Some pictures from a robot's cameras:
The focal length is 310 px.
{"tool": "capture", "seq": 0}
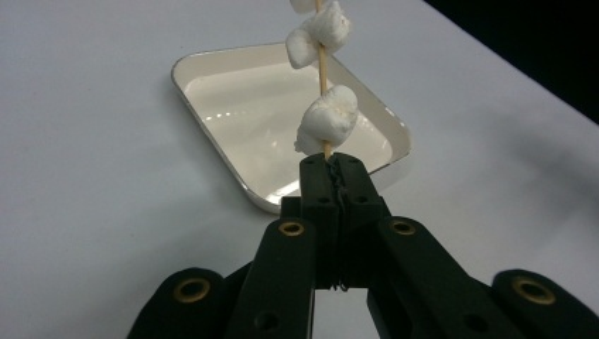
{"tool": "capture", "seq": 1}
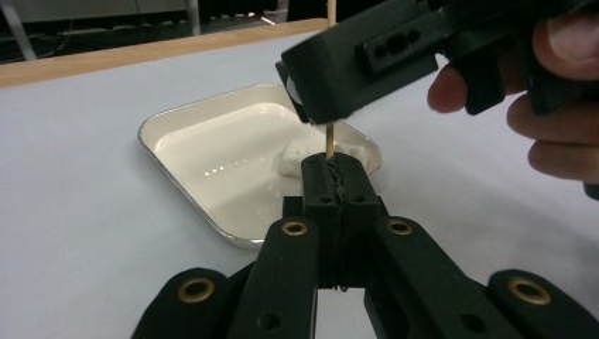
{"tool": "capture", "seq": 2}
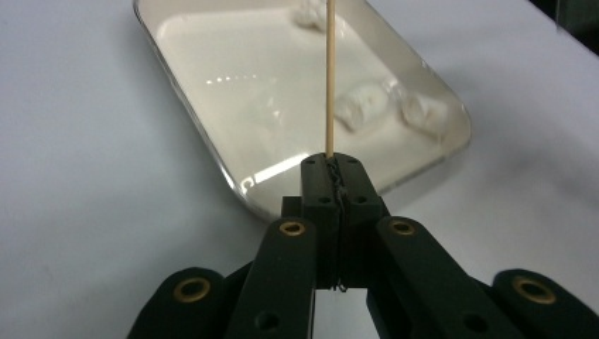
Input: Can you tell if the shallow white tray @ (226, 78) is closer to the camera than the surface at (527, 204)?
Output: Yes.
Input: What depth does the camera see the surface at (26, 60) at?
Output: About 13.0 cm.
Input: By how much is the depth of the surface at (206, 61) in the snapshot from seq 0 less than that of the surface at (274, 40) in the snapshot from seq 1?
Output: 21.2 cm.
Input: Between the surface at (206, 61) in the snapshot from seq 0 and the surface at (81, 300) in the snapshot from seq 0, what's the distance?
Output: About 18.0 cm.
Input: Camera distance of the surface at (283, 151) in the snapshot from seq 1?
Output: About 25.3 cm.
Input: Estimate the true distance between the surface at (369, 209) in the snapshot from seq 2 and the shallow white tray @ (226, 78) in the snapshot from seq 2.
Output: About 11.4 cm.
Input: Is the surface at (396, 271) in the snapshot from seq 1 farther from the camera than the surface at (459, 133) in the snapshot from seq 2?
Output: No.
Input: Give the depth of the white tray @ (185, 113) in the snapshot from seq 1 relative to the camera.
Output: About 26.0 cm.
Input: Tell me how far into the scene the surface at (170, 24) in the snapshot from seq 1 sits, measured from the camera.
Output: About 195.9 cm.
